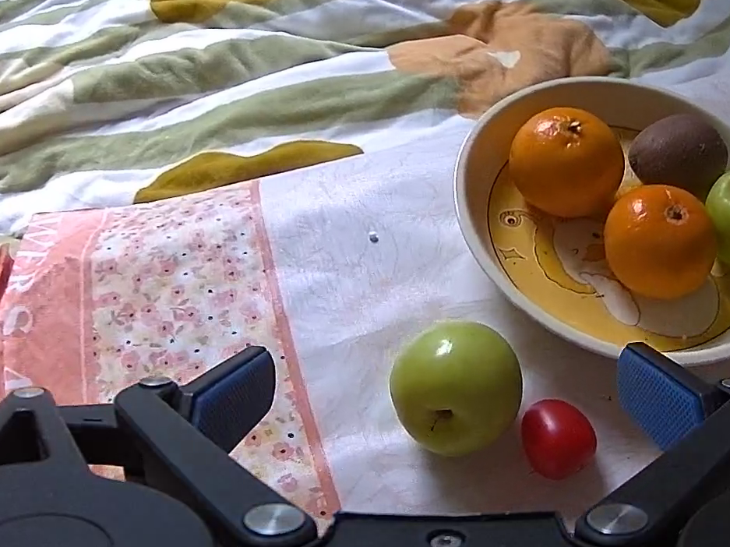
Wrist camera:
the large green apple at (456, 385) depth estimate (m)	0.211
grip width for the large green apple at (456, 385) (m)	0.052
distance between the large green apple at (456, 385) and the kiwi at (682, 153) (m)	0.187
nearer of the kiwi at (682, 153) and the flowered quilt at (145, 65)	kiwi
